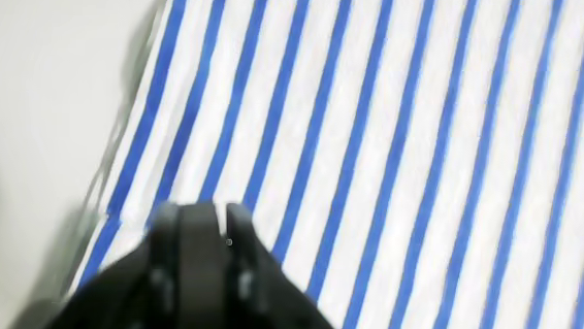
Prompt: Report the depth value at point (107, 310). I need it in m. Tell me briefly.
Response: The estimated depth of point (107, 310) from the camera is 0.080m.

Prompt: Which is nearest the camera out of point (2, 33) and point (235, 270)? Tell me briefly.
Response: From the camera's viewpoint, the closer of point (2, 33) and point (235, 270) is point (235, 270).

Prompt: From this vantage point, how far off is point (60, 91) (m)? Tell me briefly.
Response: The camera is separated from point (60, 91) by 0.216m.

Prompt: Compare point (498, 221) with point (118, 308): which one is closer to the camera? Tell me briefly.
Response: In the comparison between point (498, 221) and point (118, 308), the closer to the camera is point (118, 308).

